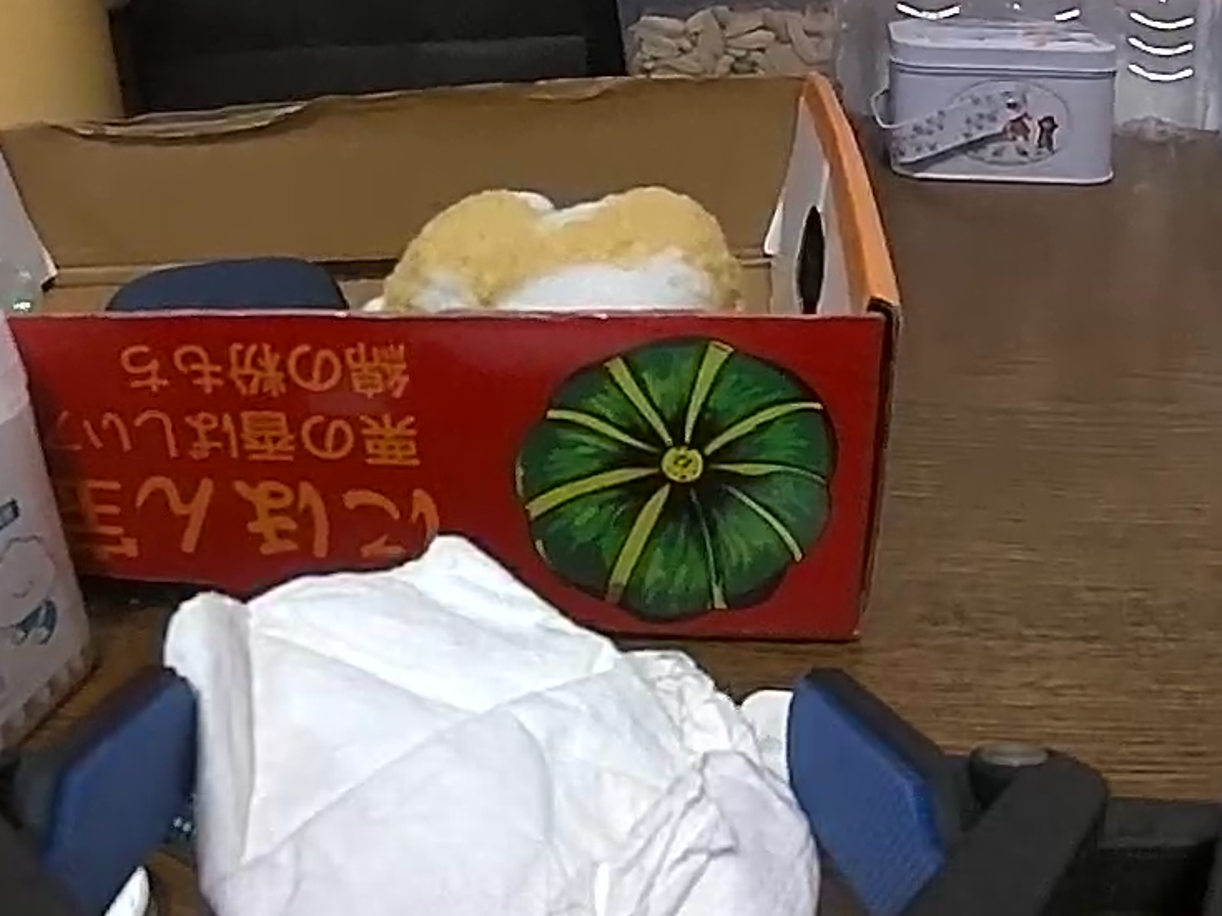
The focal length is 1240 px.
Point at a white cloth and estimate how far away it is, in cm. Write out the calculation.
Pixel: (458, 815)
Edges: (199, 763), (802, 818)
Span in the image = sqrt((802 - 199)^2 + (818 - 763)^2) = 606 px
Actual span: about 6.3 cm
Distance = focal length * actual span / span in the image = 1240 * 6.3 / 606 = 12.9 cm
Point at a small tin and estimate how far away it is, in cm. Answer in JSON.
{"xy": [985, 102], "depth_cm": 50.7}
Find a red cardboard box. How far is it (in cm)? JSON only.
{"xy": [670, 477], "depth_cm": 22.9}
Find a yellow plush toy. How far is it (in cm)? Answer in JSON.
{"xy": [504, 245], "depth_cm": 32.4}
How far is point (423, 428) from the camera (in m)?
0.233
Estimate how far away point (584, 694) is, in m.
0.130
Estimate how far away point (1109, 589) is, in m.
0.245
